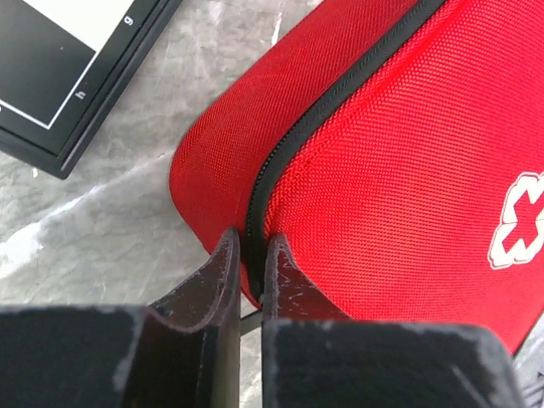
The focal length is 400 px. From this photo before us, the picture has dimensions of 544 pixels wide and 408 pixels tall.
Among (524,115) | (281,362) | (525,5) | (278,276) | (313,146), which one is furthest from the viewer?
(524,115)

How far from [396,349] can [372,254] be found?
13.2 cm

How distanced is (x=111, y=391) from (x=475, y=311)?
220 millimetres

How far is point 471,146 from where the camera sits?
0.169 metres

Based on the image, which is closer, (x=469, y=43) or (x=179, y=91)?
(x=469, y=43)

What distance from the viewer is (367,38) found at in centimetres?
15.6

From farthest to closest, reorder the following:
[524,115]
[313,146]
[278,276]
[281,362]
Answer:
[524,115]
[313,146]
[278,276]
[281,362]

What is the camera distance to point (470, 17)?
5.77 inches

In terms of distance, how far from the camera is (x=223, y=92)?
0.680 feet

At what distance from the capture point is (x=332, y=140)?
13.7 centimetres

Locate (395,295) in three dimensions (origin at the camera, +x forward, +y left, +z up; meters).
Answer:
(0.175, -0.055, -0.041)

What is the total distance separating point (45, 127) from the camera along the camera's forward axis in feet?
0.499

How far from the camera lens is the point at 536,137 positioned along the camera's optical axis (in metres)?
0.189

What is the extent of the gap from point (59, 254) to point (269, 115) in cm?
12.0

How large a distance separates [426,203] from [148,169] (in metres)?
0.134

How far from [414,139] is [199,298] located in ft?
0.356

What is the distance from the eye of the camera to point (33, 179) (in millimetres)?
173

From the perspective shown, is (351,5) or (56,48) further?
(351,5)

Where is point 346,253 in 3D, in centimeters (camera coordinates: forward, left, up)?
(15.4, -2.9, -1.9)

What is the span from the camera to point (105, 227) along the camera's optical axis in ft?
0.641

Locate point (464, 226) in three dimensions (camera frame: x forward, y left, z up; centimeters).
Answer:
(18.3, -9.0, -1.1)

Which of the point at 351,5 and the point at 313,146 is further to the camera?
the point at 351,5

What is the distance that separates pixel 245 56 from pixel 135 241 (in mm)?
114
